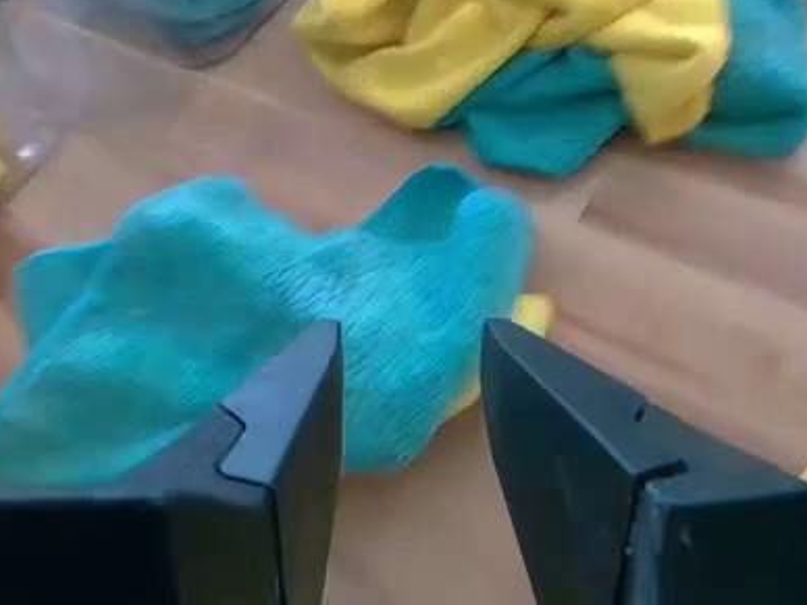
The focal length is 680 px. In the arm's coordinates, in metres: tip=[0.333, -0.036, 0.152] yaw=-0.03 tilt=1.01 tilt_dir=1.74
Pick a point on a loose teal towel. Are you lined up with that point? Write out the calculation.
Loose teal towel: at (242, 306)
Going straight down, the gripper lands at: (523, 545)
Offset right in the picture ≈ -0.090 m
Offset up in the picture ≈ 0.079 m
Picture right, in the arm's axes = (cos(yaw), sin(yaw)) = (cos(-0.03), sin(-0.03)) = (1.000, -0.030)
Picture up, in the arm's axes = (-sin(yaw), cos(yaw)) = (0.030, 1.000)
Move = offset right * picture right + offset up * picture up = -0.090 * (1.000, -0.030) + 0.079 * (0.030, 1.000) = (-0.088, 0.082) m
New position = tip + move = (0.333, -0.036) + (-0.088, 0.082) = (0.245, 0.046) m
Distance to move = sqrt((-0.088)^2 + 0.082^2) = 0.120 m
Lined up (within 0.02 m)? 0.120 >= 0.02, so no
